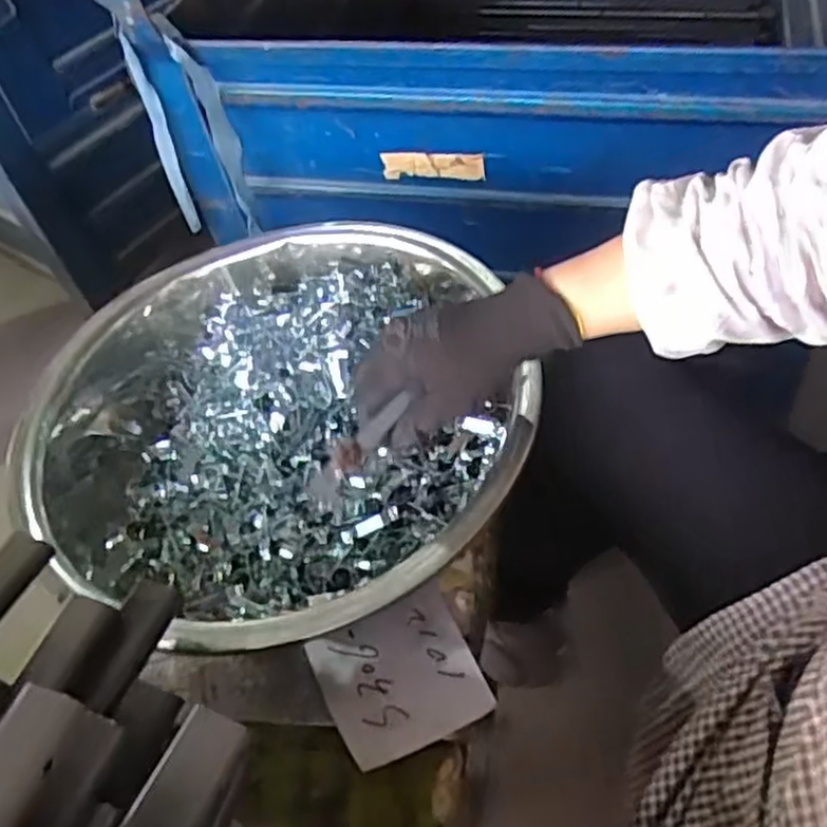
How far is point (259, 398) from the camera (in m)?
0.53
